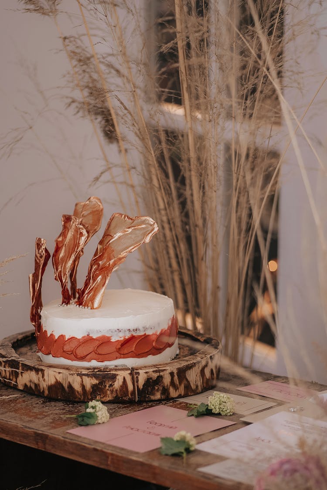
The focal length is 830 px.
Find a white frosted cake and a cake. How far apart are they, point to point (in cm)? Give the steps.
White frosted cake: at (110, 331), depth: about 115.6 cm
Cake: at (95, 305), depth: about 120.1 cm
Gap across the image: about 4.1 cm
Depth gap = 120.1 - 115.6 = 4.5 cm
Distance = sqrt(gap across the image^2 + depth gap^2) = sqrt(4.1^2 + 4.5^2) = 6.1 cm
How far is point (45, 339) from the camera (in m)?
1.191
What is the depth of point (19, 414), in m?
1.095
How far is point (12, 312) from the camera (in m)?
1.458
